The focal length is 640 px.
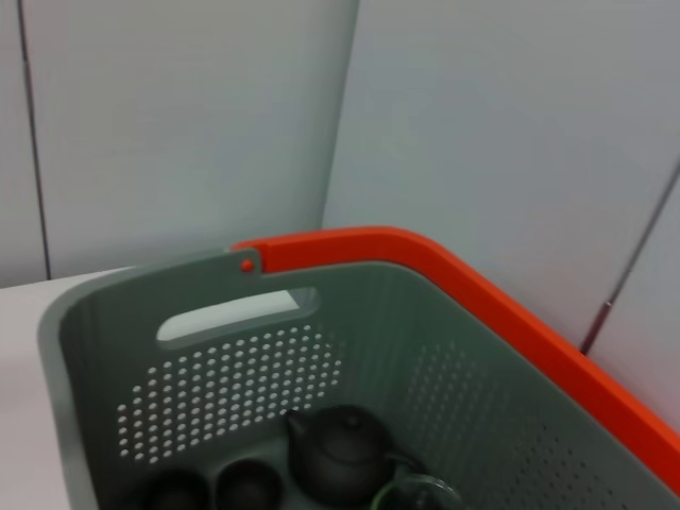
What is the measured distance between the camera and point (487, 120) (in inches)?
19.71

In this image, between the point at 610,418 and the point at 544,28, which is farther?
the point at 544,28

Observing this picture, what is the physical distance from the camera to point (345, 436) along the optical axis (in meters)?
0.463

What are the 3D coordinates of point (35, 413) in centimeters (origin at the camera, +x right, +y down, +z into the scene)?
(-24.0, 12.0, 50.3)

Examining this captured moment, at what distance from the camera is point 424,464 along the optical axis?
19.39 inches

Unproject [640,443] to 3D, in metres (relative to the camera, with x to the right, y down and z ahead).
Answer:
(0.155, 0.098, 0.343)

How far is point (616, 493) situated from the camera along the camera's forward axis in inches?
14.10

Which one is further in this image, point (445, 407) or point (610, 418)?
point (445, 407)

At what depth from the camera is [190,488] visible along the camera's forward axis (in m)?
0.447

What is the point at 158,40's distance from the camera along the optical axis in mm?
574

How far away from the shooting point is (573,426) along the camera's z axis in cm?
37.2

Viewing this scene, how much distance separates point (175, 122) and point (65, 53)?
0.116 meters

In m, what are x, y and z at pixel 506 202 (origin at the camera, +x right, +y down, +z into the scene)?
(0.123, -0.044, 0.498)

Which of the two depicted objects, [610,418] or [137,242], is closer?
[610,418]

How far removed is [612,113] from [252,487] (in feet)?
1.146

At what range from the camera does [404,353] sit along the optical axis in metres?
0.479

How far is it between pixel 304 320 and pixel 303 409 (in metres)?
0.087

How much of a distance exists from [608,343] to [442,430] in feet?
0.427

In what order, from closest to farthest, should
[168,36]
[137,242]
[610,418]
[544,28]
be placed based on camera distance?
[610,418] → [544,28] → [168,36] → [137,242]

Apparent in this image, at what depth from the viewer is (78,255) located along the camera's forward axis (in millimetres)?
652

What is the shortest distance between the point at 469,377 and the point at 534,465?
0.067 meters

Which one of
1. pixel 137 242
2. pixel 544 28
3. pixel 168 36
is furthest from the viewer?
pixel 137 242

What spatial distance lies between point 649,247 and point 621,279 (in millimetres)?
31
